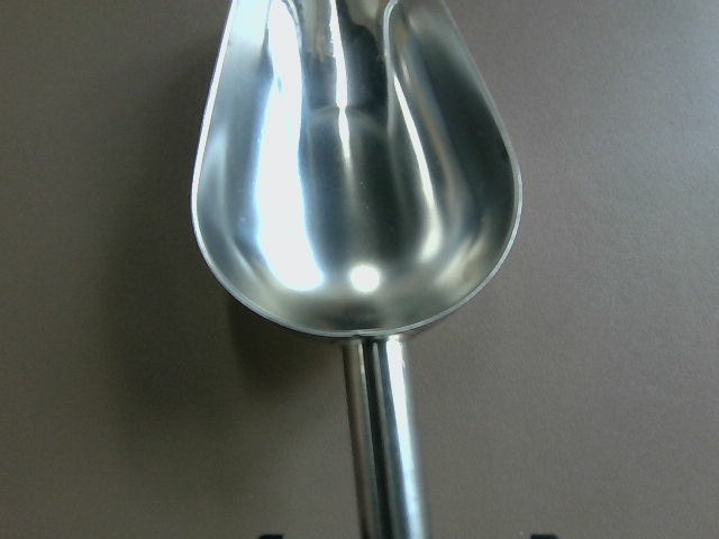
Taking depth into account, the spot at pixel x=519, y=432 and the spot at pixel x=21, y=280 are 186 mm apart.
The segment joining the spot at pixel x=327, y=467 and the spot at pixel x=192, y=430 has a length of 48 mm.
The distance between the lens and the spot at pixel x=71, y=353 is 183 mm.
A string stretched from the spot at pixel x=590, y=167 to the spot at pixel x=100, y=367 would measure 194 mm.
